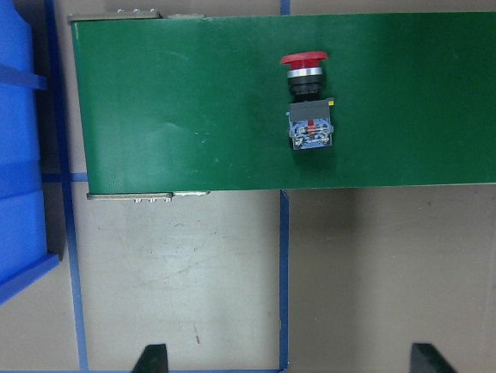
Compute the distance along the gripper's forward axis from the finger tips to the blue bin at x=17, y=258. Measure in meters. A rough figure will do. Measured along the approach axis, the fingertips are short of the blue bin at x=17, y=258 by 0.23 meters.
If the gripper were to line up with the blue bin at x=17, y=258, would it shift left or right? To bring the tool in line with the blue bin at x=17, y=258, nudge it left.
